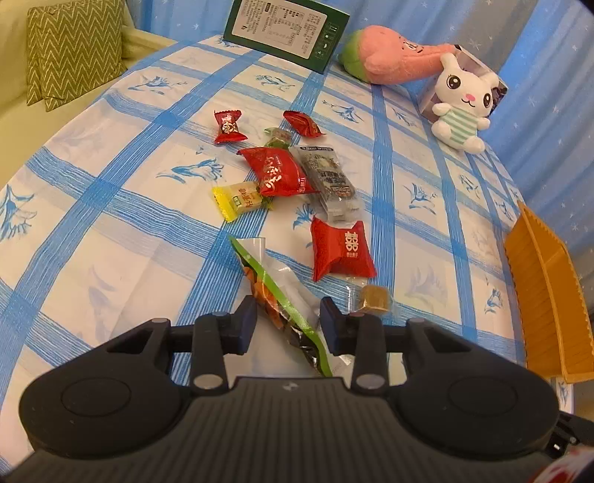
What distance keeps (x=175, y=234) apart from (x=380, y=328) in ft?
0.49

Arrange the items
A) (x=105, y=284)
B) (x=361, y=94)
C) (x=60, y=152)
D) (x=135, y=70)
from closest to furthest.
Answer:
(x=105, y=284), (x=60, y=152), (x=135, y=70), (x=361, y=94)

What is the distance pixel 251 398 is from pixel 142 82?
35.0 cm

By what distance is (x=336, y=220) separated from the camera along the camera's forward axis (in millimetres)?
241

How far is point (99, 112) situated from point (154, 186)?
128mm

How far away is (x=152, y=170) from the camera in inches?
8.12

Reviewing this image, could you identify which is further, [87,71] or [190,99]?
[87,71]

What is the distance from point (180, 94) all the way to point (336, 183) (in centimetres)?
21.0

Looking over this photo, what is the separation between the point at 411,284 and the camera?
23.1 cm

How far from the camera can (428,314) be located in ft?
0.71

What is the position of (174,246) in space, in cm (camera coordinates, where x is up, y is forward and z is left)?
(-0.8, 17.8, 7.9)

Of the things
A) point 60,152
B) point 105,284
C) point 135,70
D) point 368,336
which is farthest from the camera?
point 135,70

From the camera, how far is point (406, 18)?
555 mm

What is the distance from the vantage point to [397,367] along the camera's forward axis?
0.18 m

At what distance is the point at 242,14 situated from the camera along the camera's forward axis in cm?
37.3

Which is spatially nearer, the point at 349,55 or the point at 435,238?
the point at 435,238

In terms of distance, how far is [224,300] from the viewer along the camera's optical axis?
170 millimetres

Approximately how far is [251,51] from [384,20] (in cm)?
47.2

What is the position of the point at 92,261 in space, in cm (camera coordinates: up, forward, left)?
(-1.8, 15.0, 13.1)

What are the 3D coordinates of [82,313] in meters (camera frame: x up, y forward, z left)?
(-0.048, 0.130, 0.127)

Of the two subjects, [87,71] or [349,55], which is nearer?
[349,55]

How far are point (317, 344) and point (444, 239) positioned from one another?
0.23 m

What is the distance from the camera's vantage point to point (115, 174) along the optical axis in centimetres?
19.1
